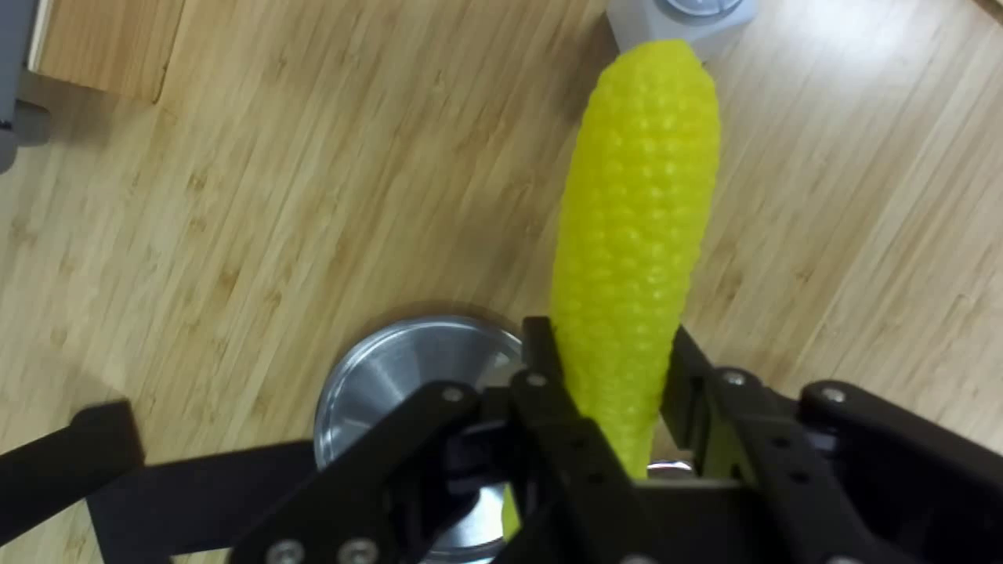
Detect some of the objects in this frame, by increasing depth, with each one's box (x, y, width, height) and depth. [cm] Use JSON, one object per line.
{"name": "wooden block", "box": [27, 0, 156, 102], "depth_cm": 23.3}
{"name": "metal bowl", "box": [314, 316, 207, 247], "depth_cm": 26.5}

